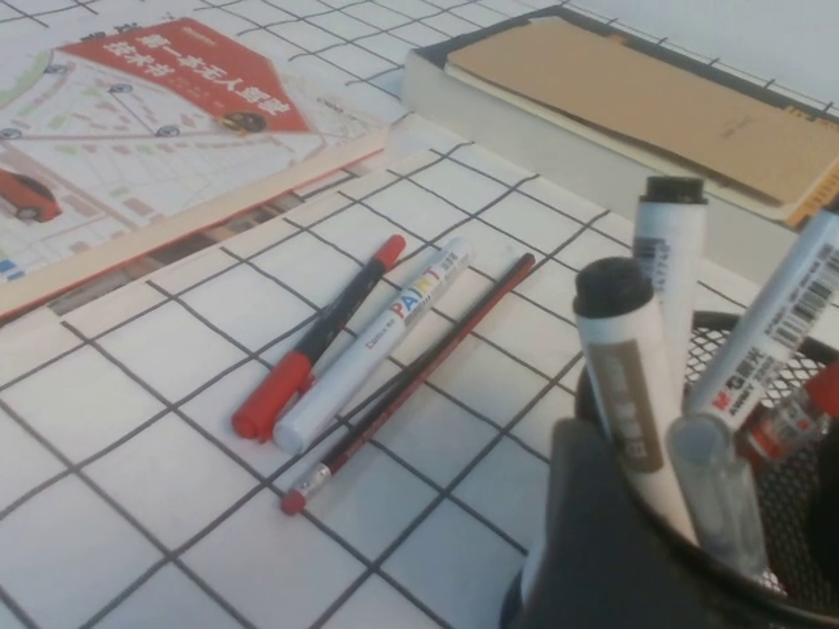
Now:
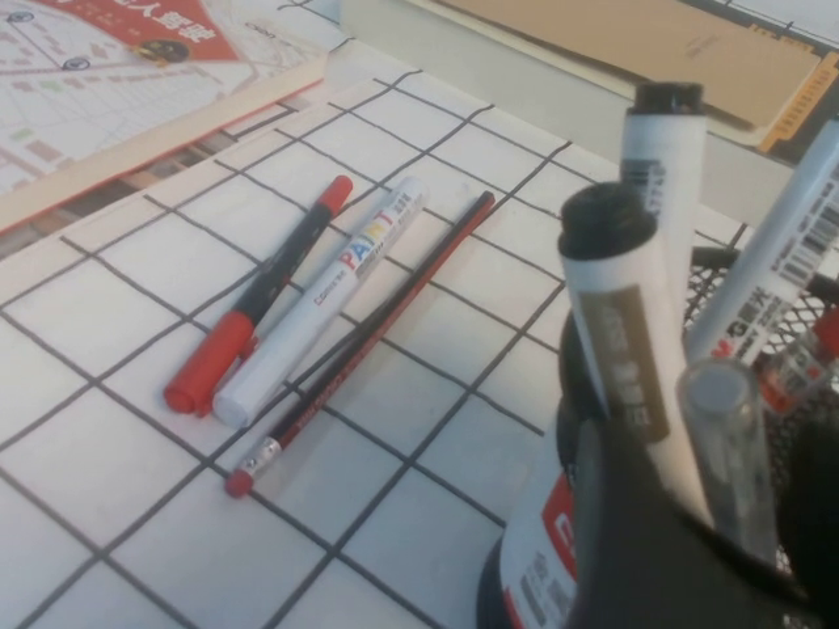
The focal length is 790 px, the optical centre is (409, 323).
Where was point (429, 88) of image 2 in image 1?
[479, 158]
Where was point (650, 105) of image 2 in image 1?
[659, 195]
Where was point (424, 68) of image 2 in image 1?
[475, 141]
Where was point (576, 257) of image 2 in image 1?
[586, 315]
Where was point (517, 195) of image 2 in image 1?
[556, 257]
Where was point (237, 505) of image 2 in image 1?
[291, 521]
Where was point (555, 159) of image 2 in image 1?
[593, 225]
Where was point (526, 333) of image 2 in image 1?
[558, 383]
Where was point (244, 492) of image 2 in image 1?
[297, 510]
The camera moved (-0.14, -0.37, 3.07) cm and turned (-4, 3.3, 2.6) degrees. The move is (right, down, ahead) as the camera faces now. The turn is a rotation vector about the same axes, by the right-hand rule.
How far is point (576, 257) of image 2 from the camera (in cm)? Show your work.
Match in image 1: (586, 315)
Lens distortion: small
With the camera's turn undone = (586, 315) rotated by (4, -3.3, -2.6) degrees = (538, 253)
Disparity in x = 538 - 576 = -38 px
Pixels from centre = 538 - 409 = 129 px
Depth = (focal length · move right - pixels from centre · move ahead) / disparity = (790 · (-0.14) - 129 · 3.07) / (-38) = (-110.6 - 396.03) / (-38) = -506.63 / (-38) = 13.3 cm
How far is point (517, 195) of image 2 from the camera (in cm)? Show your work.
Match in image 1: (556, 257)
Lens distortion: small
With the camera's turn undone = (556, 257) rotated by (4, -3.3, -2.6) degrees = (506, 196)
Disparity in x = 506 - 517 = -11 px
Pixels from centre = 506 - 409 = 97 px
Depth = (focal length · move right - pixels from centre · move ahead) / disparity = (790 · (-0.14) - 97 · 3.07) / (-11) = (-110.6 - 297.79) / (-11) = -408.39 / (-11) = 37.1 cm
